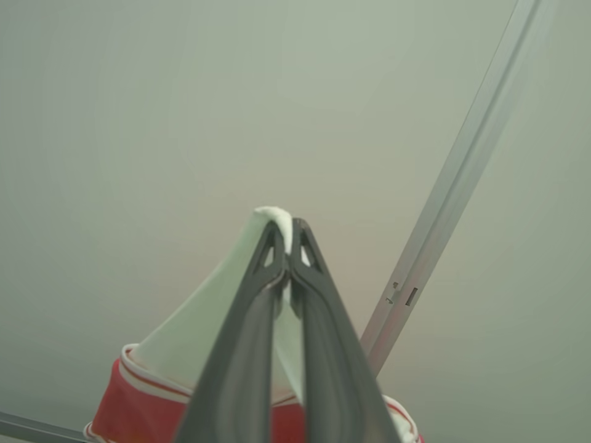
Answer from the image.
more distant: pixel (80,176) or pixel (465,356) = pixel (465,356)
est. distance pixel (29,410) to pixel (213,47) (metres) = 0.635
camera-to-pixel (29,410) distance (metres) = 0.458
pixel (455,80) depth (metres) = 0.377
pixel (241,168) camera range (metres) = 0.383
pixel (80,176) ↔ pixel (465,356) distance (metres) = 0.646
